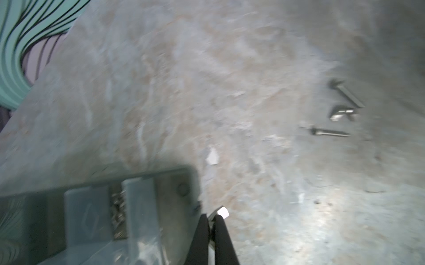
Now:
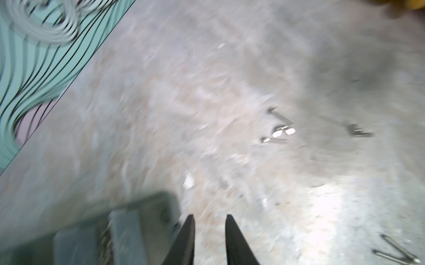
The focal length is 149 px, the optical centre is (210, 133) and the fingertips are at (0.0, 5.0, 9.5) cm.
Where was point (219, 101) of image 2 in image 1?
[264, 62]
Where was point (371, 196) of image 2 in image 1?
out of view
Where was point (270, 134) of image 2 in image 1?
[327, 117]
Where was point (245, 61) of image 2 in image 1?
[309, 9]
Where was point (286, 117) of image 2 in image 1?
[354, 97]
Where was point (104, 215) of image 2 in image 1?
[117, 180]
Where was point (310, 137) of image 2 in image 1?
[381, 129]
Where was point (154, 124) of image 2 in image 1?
[178, 81]
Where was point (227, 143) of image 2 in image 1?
[266, 120]
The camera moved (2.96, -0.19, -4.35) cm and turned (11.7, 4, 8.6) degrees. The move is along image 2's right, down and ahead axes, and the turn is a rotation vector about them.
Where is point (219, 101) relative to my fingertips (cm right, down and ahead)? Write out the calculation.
In image 1: (264, 62)
Lens distortion: small
Without the rotation = (264, 62) rotated by (-11.7, -4, -8.6) degrees = (241, 92)
Disparity in x = 241 - 219 = 22 px
Pixels from centre = 241 - 210 = 31 px
Depth = (focal length · move right - pixels from centre · move ahead) / disparity = (149 · 2.96 - 31 · (-4.35)) / 22 = (441.04 - (-134.85)) / 22 = 575.89 / 22 = 26.2 cm
Right of the camera ≈ 1.6 cm
Down from the camera ≈ -5.3 cm
From the fingertips = (right, down, depth) - fingertips = (1.6, -5.3, 26.2) - (0.0, 5.0, 9.5) = (1.6, -10.3, 16.7) cm
Between the fingers? no
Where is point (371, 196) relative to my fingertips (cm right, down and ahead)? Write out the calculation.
In image 1: out of view, so can't triangulate
Depth ≈ 19.5 cm
Right of the camera ≈ 21.3 cm
Down from the camera ≈ 7.7 cm
From the fingertips = (right, down, depth) - fingertips = (21.3, 7.7, 19.5) - (0.0, 5.0, 9.5) = (21.3, 2.7, 10.0) cm
Between the fingers? no
